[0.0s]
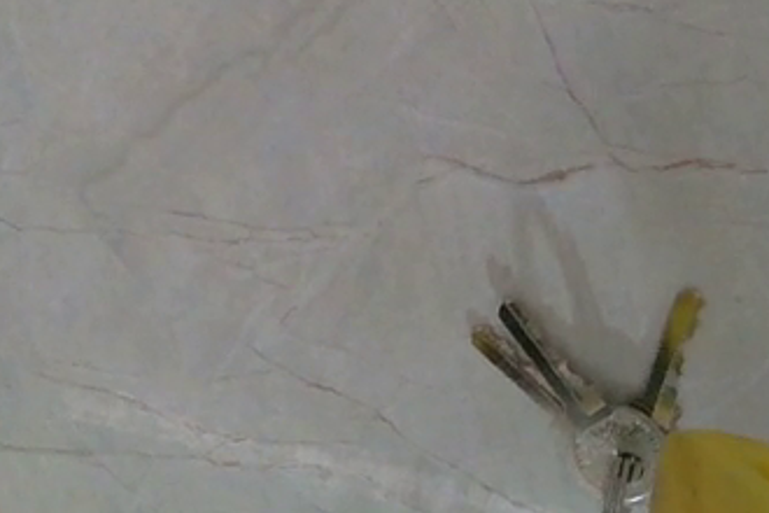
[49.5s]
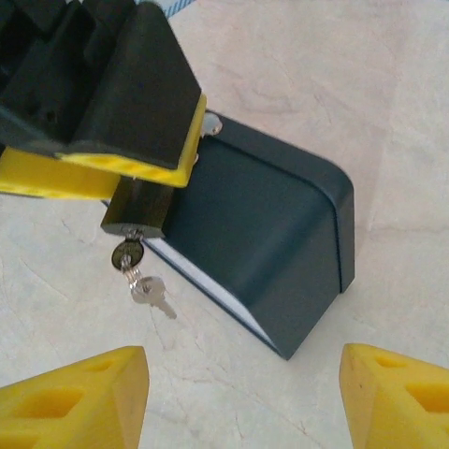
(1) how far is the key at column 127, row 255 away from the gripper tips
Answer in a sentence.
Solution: I'd put it at 9.2 cm.
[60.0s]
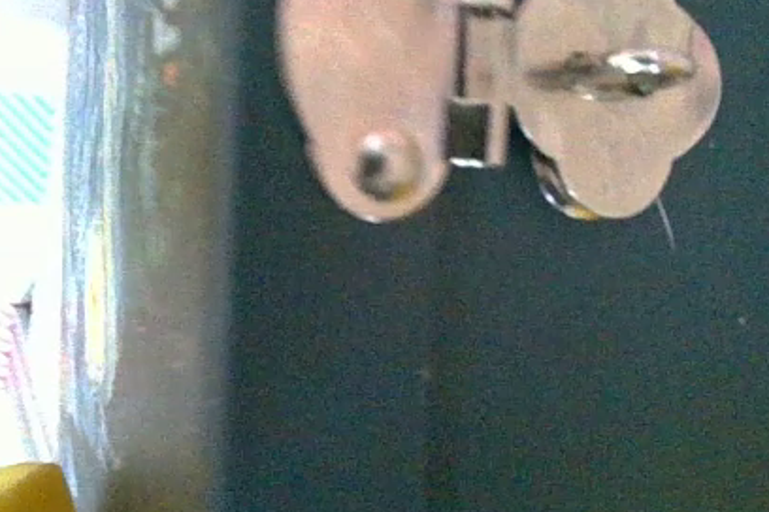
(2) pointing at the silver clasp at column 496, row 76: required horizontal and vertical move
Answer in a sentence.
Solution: Move 0.4 cm to the right and 5.6 cm up to align with the silver clasp at column 496, row 76.
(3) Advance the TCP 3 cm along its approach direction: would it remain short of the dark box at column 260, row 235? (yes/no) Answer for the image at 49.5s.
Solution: Yes.
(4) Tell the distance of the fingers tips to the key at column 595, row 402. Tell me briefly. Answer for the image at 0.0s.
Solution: 8.7 cm away.
